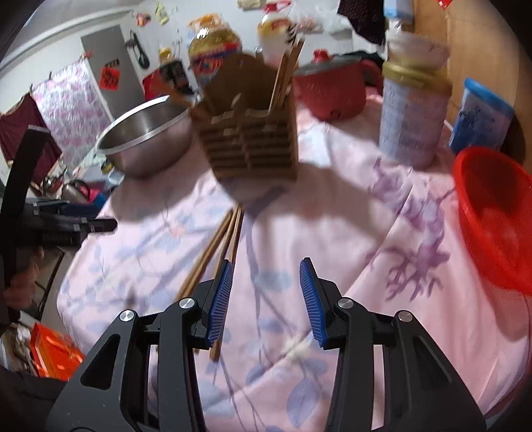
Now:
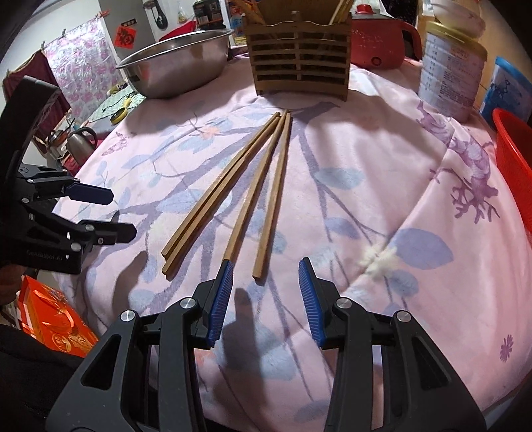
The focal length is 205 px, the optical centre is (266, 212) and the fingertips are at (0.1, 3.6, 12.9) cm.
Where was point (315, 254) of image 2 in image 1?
[249, 346]
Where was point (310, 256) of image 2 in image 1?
[246, 347]
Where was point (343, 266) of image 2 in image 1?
[268, 353]
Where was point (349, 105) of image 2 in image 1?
[297, 187]
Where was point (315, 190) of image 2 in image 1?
[252, 295]
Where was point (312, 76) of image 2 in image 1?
[260, 164]
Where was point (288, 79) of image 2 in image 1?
[240, 168]
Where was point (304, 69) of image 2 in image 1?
[252, 158]
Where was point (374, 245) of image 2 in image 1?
[294, 338]
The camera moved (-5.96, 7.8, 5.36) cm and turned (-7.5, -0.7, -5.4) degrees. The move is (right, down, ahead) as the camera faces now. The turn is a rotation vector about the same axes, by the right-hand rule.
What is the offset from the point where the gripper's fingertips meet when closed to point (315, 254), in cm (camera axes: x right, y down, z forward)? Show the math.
Match in image 1: (249, 346)
Lens distortion: too large to triangulate
Estimated depth ≈ 13.6 cm
Right of the camera = (x − centre x) × depth ÷ focal length = (315 − 266) × 13.6 ÷ 205 = 3.3 cm
Down from the camera = (y − centre y) × depth ÷ focal length = (254 − 212) × 13.6 ÷ 205 = 2.8 cm
Offset = (right, down, depth) − fingertips = (3.3, 2.8, 13.6) − (0.1, 3.6, 12.9) = (3.2, -0.8, 0.7) cm
Would the fingertips close on that exact spot? maybe
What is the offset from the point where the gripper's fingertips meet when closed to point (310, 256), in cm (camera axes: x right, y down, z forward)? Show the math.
Match in image 1: (246, 347)
Lens distortion: too large to triangulate
Estimated depth ≈ 13.6 cm
Right of the camera = (x − centre x) × depth ÷ focal length = (310 − 266) × 13.6 ÷ 205 = 2.9 cm
Down from the camera = (y − centre y) × depth ÷ focal length = (256 − 212) × 13.6 ÷ 205 = 2.9 cm
Offset = (right, down, depth) − fingertips = (2.9, 2.9, 13.6) − (0.1, 3.6, 12.9) = (2.8, -0.7, 0.7) cm
Would the fingertips close on that exact spot? maybe
